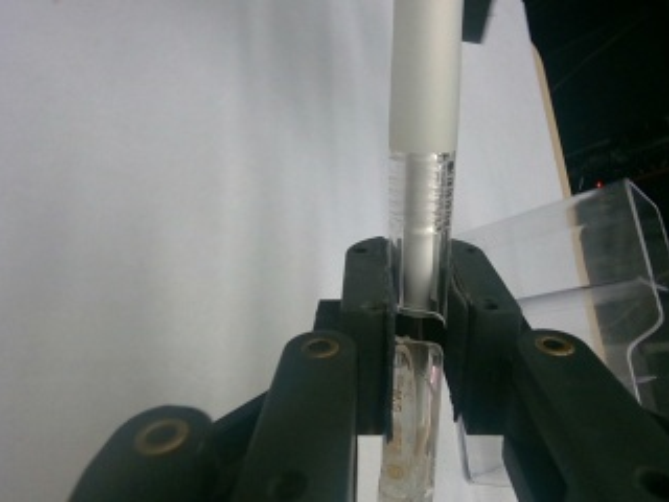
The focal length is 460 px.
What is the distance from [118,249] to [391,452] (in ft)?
0.316

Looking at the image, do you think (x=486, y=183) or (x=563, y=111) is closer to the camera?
(x=486, y=183)

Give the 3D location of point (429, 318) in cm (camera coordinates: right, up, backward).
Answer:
(1.8, -1.3, -8.4)

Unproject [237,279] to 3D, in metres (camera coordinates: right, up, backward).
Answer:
(-0.033, -0.010, -0.159)

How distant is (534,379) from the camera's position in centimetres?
5.9

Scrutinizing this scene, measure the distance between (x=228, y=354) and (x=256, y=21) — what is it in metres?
0.142

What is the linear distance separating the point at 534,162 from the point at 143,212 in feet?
1.163

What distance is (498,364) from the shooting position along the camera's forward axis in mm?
72

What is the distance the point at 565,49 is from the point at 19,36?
1454 millimetres

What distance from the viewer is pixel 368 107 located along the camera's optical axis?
0.241 meters

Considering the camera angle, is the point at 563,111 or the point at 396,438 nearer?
the point at 396,438

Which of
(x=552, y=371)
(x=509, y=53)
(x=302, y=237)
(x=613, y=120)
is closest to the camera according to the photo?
(x=552, y=371)

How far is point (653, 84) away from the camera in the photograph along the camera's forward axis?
44.33 inches

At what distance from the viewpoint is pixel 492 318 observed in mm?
71

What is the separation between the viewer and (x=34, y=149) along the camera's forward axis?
128 mm

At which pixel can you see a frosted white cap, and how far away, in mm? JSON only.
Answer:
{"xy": [425, 116], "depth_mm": 78}

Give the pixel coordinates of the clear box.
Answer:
(598, 304)

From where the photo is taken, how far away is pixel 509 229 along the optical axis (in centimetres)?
22.0

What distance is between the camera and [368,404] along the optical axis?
0.249 feet
